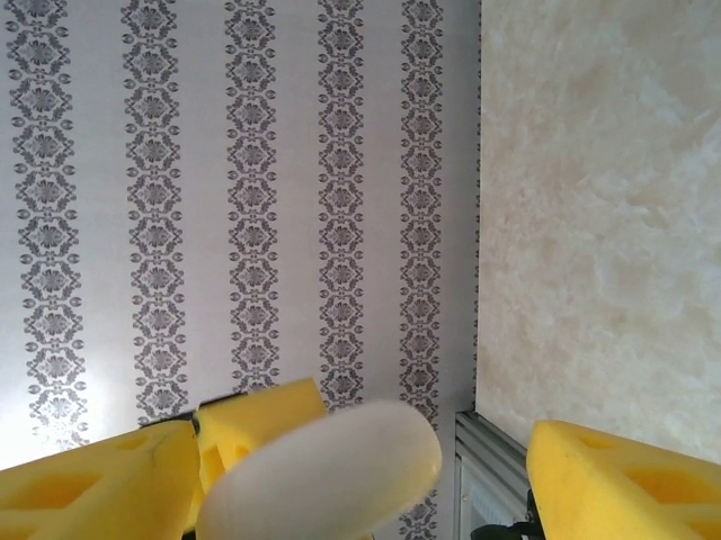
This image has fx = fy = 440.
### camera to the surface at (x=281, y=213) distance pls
I'd say 67.5 centimetres.

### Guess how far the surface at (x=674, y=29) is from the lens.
The surface at (x=674, y=29) sits about 36.2 centimetres away.

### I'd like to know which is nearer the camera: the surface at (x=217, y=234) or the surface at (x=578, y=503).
The surface at (x=578, y=503), it seems.

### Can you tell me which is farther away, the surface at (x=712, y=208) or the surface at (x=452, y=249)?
I'd go with the surface at (x=452, y=249).

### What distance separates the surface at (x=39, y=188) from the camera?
About 58.9 centimetres from the camera.

